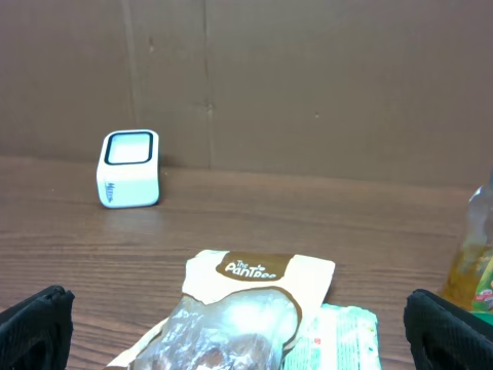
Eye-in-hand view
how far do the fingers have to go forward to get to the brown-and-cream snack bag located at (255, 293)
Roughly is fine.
Roughly 16 cm.
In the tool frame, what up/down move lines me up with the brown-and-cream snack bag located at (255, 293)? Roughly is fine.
Down 14 cm.
